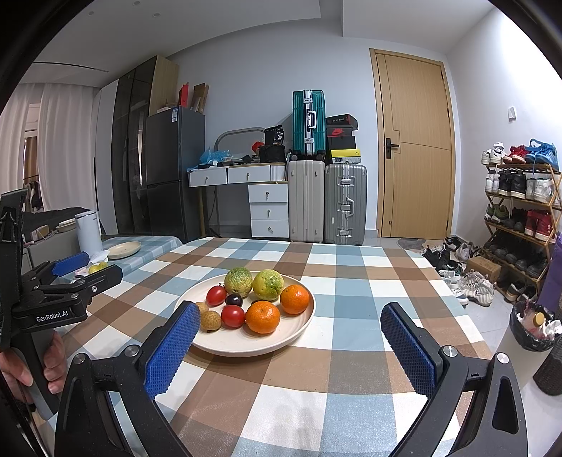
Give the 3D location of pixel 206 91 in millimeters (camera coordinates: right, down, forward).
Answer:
(-1073, -1949, 2539)

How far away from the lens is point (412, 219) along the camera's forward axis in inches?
92.41

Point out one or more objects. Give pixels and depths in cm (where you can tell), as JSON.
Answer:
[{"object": "bin", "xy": [537, 327]}, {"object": "empty cream plate", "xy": [124, 249], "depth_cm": 88.1}, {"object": "dark plum", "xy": [233, 300], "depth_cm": 30.7}]

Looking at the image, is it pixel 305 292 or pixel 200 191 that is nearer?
pixel 305 292

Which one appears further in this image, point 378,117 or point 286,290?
point 378,117

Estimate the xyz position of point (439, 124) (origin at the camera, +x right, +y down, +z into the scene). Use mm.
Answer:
(2000, -1393, 2036)

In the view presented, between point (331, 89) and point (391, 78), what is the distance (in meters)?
0.846

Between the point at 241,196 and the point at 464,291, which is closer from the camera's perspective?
the point at 464,291

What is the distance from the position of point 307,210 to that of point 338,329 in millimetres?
1655

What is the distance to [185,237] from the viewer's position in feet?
7.851

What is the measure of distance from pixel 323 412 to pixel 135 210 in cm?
322.0

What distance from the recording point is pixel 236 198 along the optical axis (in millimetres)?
2644

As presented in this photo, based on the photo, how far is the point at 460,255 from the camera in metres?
1.510

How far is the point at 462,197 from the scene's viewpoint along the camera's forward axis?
2068mm

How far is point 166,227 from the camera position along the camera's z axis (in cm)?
245.2

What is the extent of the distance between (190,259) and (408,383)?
540 mm

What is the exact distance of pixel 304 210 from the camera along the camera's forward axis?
189.3 cm

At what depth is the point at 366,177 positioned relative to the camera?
5.670 feet
